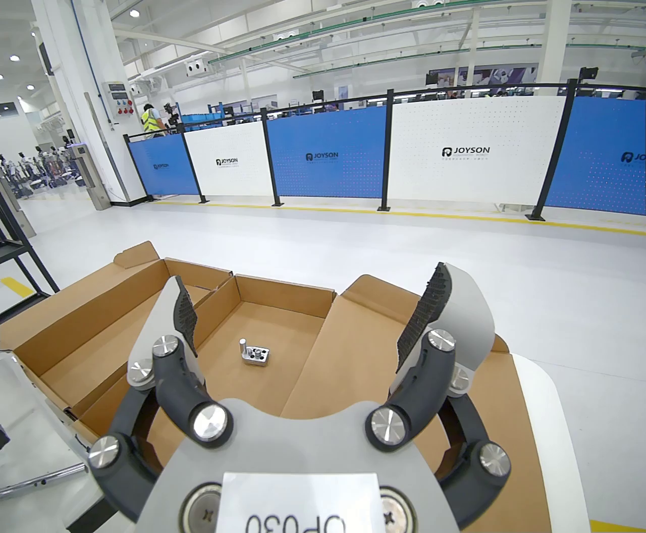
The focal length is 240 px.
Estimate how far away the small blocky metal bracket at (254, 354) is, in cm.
38.4
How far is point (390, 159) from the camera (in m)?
2.154
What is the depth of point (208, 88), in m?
5.835
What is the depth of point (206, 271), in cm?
54.2
